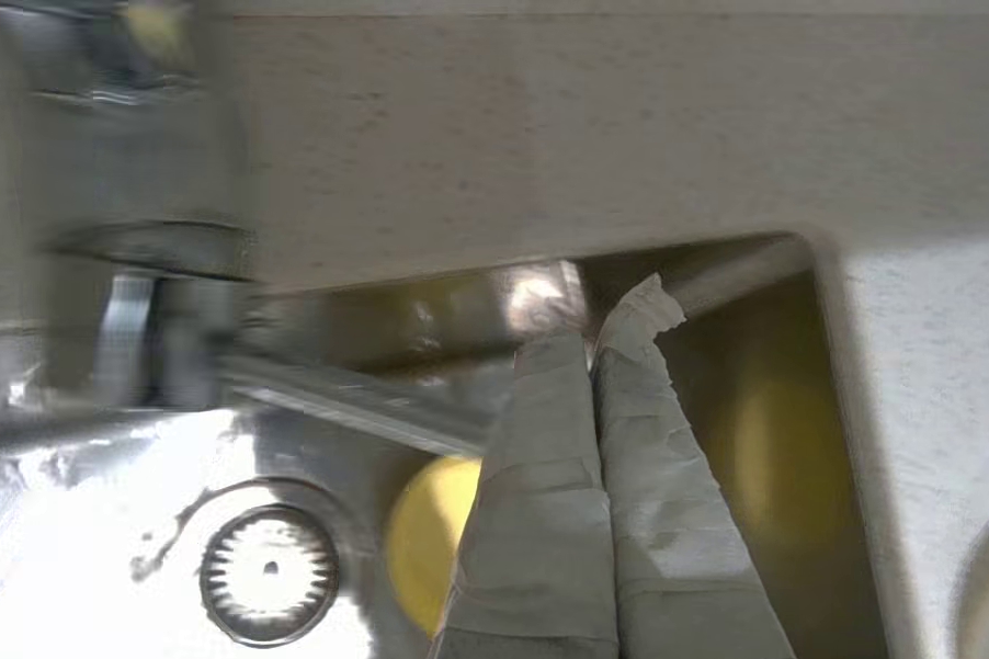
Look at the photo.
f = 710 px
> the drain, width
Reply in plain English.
The span of the drain from edge to edge is 8.2 centimetres.
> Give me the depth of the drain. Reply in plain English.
In this image, the depth of the drain is roughly 42.7 centimetres.
